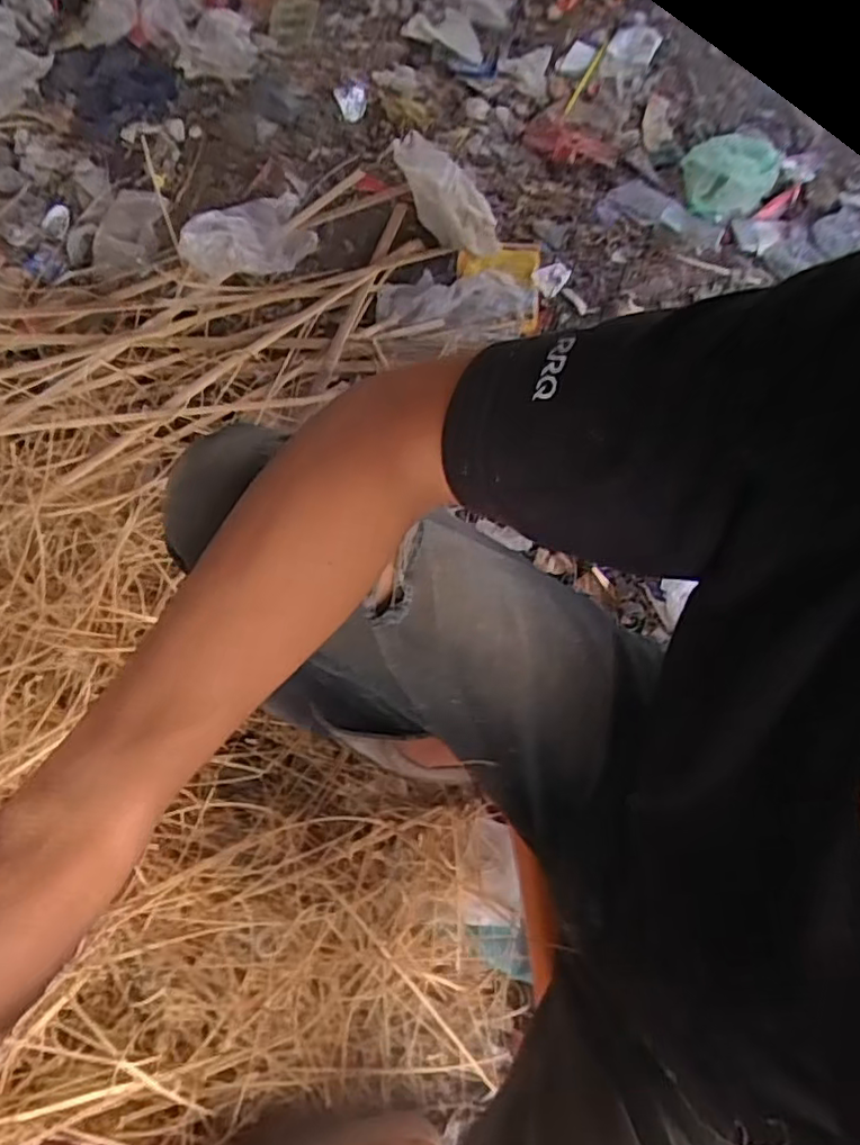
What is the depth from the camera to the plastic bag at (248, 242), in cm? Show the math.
Edge pixels: (181, 257), (307, 227)
Real size across the line of sight ≈ 20.3 cm
Size in the image = √((307 − 181)² + (257 − 227)²) = 130 px
Focal length ≈ 700 px
Depth = focal length × real size / size in the image = 700 × 20.3 / 130 = 109.3 cm
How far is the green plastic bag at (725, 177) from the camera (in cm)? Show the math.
Edge pixels: (681, 168), (781, 168)
Real size across the line of sight ≈ 17.0 cm
Size in the image = 781 − 681 = 100 px
Depth = focal length × real size / size in the image = 700 × 17.0 / 100 = 119.0 cm
